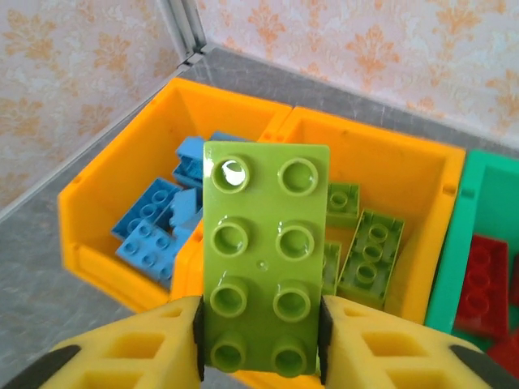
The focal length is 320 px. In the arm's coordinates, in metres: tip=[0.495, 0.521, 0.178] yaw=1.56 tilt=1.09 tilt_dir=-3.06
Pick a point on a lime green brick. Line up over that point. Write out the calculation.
Lime green brick: pixel (265, 190)
Going straight down, the gripper lands at: (264, 311)
Offset right in the picture ≈ 0.006 m
Offset up in the picture ≈ 0.022 m
Picture right, in the arm's axes = (cos(yaw), sin(yaw)) = (cos(1.56), sin(1.56)) = (0.011, 1.000)
Picture up, in the arm's axes = (-sin(yaw), cos(yaw)) = (-1.000, 0.011)
Move = offset right * picture right + offset up * picture up = 0.006 * (0.011, 1.000) + 0.022 * (-1.000, 0.011) = (-0.022, 0.006) m
Target = tip + move = (0.495, 0.521) + (-0.022, 0.006) = (0.473, 0.527) m
Length of the move = sqrt((-0.022)^2 + 0.006^2) = 0.023 m
Lined up already (within 0.02 m)? 0.023 >= 0.02, so no
